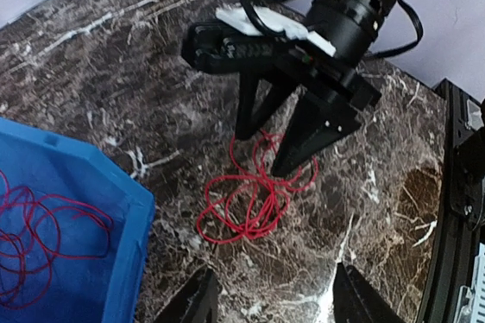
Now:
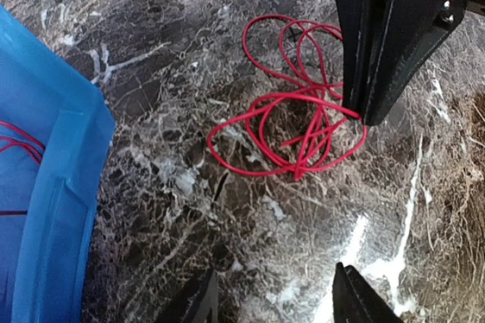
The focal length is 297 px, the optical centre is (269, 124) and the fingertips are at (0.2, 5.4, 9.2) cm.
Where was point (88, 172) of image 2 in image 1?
[145, 237]
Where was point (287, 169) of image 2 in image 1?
[255, 235]
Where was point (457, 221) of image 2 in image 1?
[377, 272]
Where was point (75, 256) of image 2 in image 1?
[136, 282]
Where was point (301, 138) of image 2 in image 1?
[265, 217]
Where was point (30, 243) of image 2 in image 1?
[117, 278]
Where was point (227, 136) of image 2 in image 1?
[220, 216]
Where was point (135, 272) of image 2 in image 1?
[163, 293]
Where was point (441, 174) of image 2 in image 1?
[365, 240]
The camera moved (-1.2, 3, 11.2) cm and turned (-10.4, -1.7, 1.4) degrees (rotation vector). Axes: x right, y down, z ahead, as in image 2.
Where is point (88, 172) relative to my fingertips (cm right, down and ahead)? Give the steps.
In image 1: (145, 237)
Lens distortion: noticeable, but triangulation still works here
Corrected for the turn = (145, 237) rotated by (10.4, 1.7, -1.4) degrees = (163, 180)
Disparity in x = 163 - 88 = 75 px
Pixels from centre = 163 - 269 = -106 px
Depth = (focal length * move right - pixels from centre * move ahead) / disparity = (297 * (-1.2) - (-106) * 11.2) / 75 = (-356.4 - (-1187.2)) / 75 = 830.8 / 75 = 11.1 cm
Right of the camera ~ -7.8 cm
Down from the camera ~ 2.1 cm
From the fingertips = (right, down, depth) - fingertips = (-7.8, 2.1, 11.1) - (0.2, 5.4, 9.2) = (-8.0, -3.3, 1.9) cm
Between the fingers? no
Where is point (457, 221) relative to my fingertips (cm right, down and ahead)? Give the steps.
In image 1: (377, 272)
Lens distortion: too large to triangulate
Depth by eye ~ 17.6 cm
Right of the camera ~ 13.6 cm
Down from the camera ~ 7.0 cm
From the fingertips = (right, down, depth) - fingertips = (13.6, 7.0, 17.6) - (0.2, 5.4, 9.2) = (13.4, 1.6, 8.4) cm
Between the fingers? no
